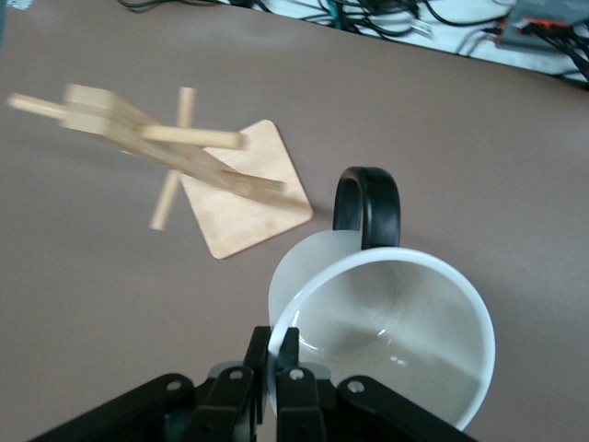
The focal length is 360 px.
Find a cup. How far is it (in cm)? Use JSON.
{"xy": [381, 310], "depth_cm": 21.0}
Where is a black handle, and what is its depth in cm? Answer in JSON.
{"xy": [366, 195], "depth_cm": 14.1}
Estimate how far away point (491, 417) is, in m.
0.483
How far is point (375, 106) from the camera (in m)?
0.515
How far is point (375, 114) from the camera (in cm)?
51.4
